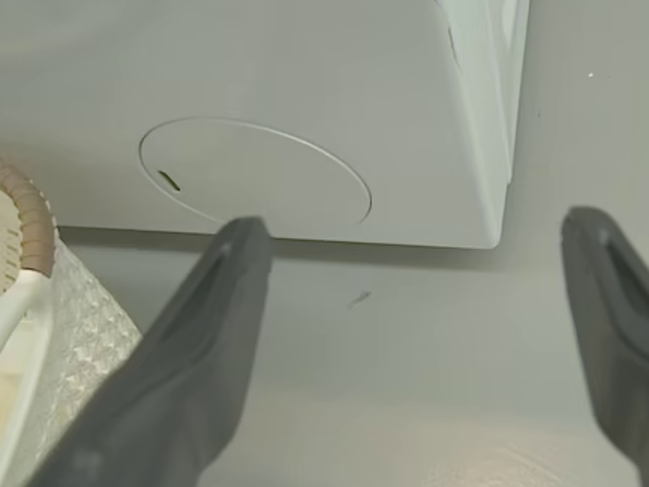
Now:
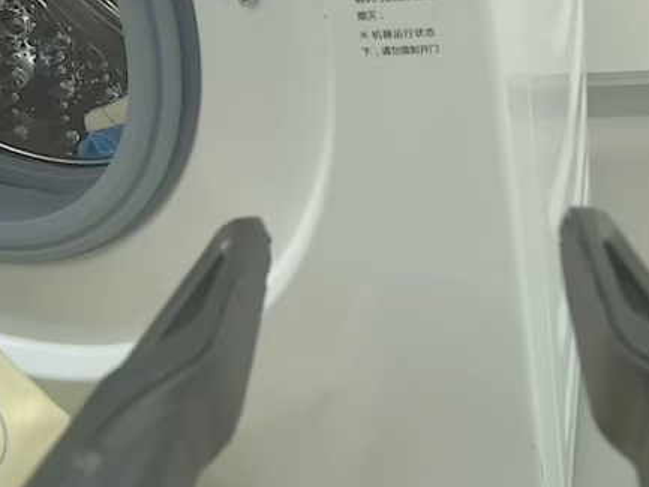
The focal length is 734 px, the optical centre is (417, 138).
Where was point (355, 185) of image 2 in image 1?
out of view
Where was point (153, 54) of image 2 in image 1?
out of view
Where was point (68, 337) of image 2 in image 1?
out of view
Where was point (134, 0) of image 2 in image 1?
out of view
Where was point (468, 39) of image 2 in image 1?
out of view
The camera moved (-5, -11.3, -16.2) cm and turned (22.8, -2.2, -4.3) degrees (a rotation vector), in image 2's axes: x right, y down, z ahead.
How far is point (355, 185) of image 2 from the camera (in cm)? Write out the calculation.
Match in image 1: out of view, so can't triangulate
Estimated depth ≈ 30.7 cm
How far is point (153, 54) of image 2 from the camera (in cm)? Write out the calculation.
Match in image 1: out of view, so can't triangulate
Estimated depth ≈ 31.9 cm
